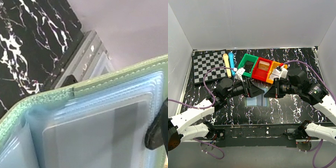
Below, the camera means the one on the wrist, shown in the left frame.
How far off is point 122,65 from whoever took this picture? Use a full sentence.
Point 122,65 sits 0.792 meters from the camera.
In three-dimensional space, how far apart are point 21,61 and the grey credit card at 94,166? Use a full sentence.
The distance separating point 21,61 and the grey credit card at 94,166 is roughly 0.379 meters.
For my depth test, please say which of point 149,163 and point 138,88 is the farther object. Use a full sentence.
Given point 149,163 and point 138,88, the farther one from the lens is point 149,163.
